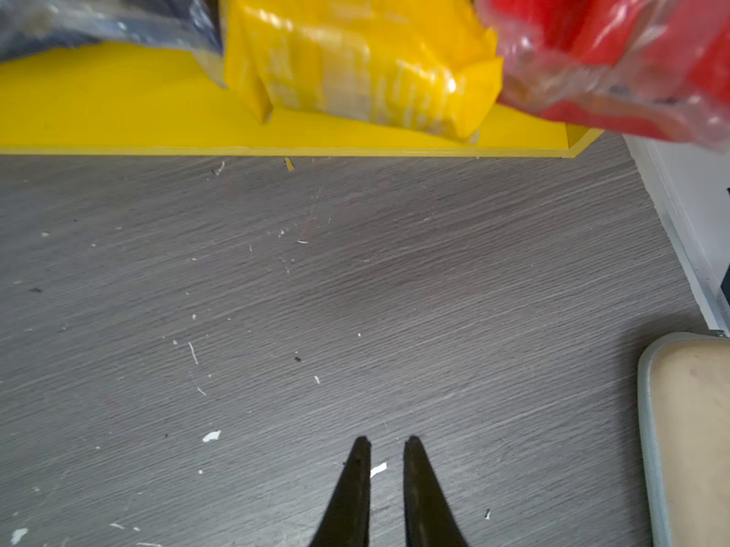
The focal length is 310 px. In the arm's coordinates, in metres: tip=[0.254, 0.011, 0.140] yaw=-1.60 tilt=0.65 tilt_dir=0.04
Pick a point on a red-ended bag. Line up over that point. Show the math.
Red-ended bag: at (642, 67)
Spot straight below the gripper: (396, 384)
Error right in the picture ≈ 0.060 m
Error up in the picture ≈ 0.090 m
Picture right, in the arm's axes = (cos(yaw), sin(yaw)) = (cos(-1.60), sin(-1.60)) = (-0.029, -1.000)
Picture up, in the arm's axes = (-sin(yaw), cos(yaw)) = (1.000, -0.029)
Move = error right × picture right + error up × picture up = 0.060 × (-0.029, -1.000) + 0.090 × (1.000, -0.029) = (0.088, -0.063) m
Goal = tip + move = (0.254, 0.011) + (0.088, -0.063) = (0.342, -0.052) m
Distance to move = √(0.088² + (-0.063)²) = 0.108 m
Lined up before the move (within 0.02 m)? 0.108 ≥ 0.02, so no
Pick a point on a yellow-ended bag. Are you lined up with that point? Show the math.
Yellow-ended bag: at (398, 63)
Spot straight below the gripper: (396, 384)
Error right in the picture ≈ 0.004 m
Error up in the picture ≈ 0.089 m
Picture right, in the arm's axes = (cos(yaw), sin(yaw)) = (cos(-1.60), sin(-1.60)) = (-0.029, -1.000)
Picture up, in the arm's axes = (-sin(yaw), cos(yaw)) = (1.000, -0.029)
Move = error right × picture right + error up × picture up = 0.004 × (-0.029, -1.000) + 0.089 × (1.000, -0.029) = (0.089, -0.007) m
Goal = tip + move = (0.254, 0.011) + (0.089, -0.007) = (0.343, 0.004) m
Distance to move = √(0.089² + (-0.007)²) = 0.089 m
Lined up (within 0.02 m)? 0.089 ≥ 0.02, so no
